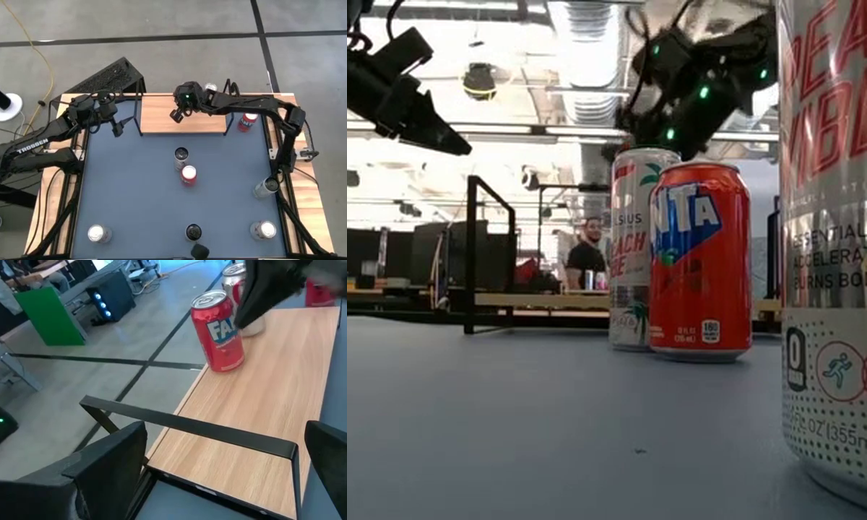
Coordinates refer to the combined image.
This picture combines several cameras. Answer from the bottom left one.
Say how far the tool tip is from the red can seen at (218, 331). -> ~27.5 centimetres.
